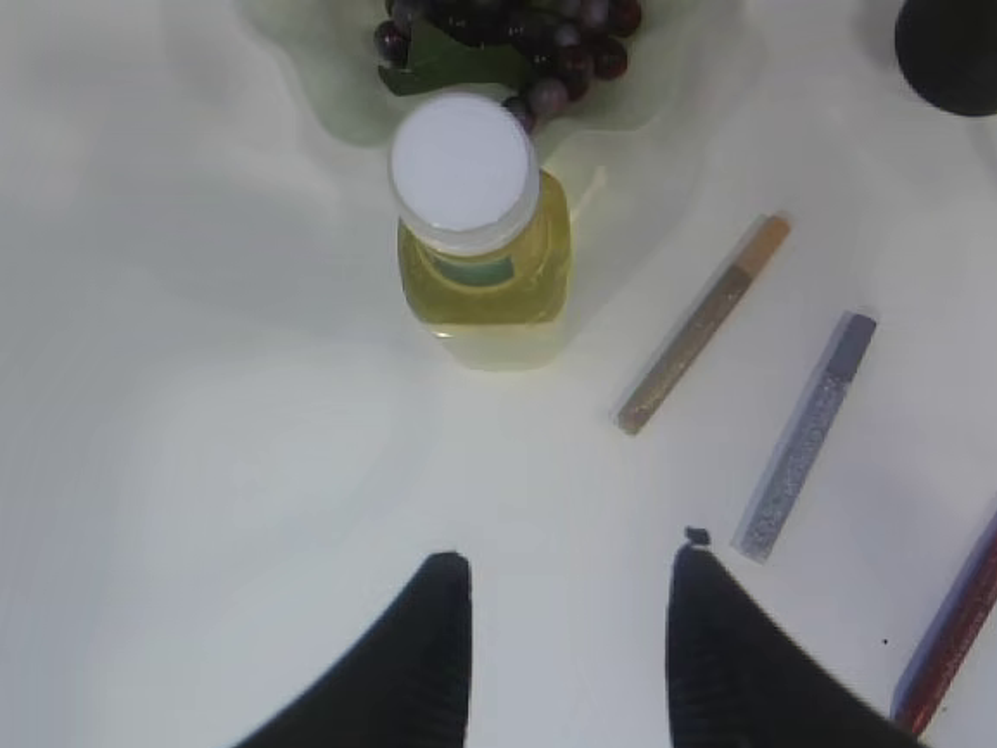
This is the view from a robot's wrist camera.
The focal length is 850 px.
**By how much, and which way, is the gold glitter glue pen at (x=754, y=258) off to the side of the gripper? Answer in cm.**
9.4 cm to the right.

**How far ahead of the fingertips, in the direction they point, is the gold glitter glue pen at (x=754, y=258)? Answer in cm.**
31.5 cm.

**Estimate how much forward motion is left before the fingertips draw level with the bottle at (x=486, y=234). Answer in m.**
0.129 m.

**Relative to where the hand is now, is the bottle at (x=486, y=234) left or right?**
Left.

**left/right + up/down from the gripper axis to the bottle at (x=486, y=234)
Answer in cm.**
2.2 cm to the left, then 2.9 cm up.

